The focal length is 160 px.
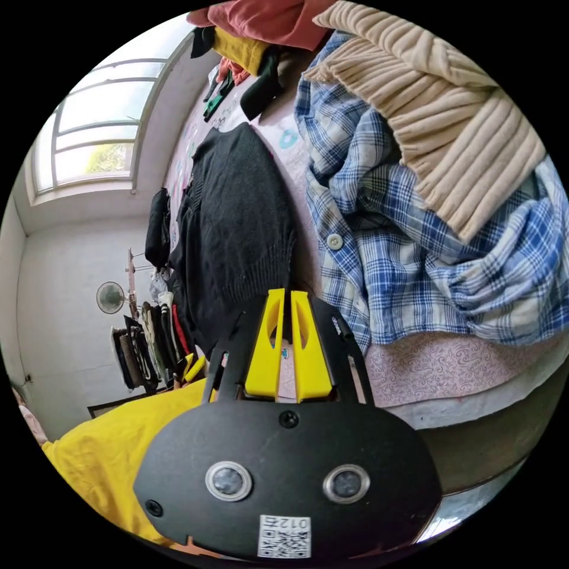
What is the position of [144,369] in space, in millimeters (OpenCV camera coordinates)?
(-732, 418, 631)

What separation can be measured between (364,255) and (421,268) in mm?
43

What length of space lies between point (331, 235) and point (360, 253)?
0.025 m

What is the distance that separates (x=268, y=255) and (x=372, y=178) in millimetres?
132

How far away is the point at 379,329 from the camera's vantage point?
0.296ft

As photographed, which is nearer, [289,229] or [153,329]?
[289,229]

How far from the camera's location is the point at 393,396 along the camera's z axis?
111mm

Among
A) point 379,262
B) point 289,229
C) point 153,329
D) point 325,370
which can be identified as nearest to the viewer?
point 325,370

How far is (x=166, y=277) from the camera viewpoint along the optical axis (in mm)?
876

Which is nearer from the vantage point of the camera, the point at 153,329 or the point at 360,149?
the point at 360,149

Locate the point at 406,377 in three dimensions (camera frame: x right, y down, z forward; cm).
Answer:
(10.5, 7.4, 10.6)

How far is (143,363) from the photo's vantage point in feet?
2.085

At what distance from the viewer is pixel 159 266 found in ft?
2.969

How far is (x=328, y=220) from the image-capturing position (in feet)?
0.360

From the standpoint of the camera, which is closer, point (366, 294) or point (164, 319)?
point (366, 294)

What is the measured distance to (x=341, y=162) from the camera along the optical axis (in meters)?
0.090

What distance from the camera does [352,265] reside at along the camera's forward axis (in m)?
0.109

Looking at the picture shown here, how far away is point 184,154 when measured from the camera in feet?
1.939

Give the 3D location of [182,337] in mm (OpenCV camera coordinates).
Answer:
(-403, 188, 572)

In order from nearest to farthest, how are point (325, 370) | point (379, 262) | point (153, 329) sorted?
1. point (325, 370)
2. point (379, 262)
3. point (153, 329)

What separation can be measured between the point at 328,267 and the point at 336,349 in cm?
8.6

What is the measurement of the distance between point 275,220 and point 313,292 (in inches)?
3.47

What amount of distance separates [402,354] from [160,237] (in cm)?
110.9
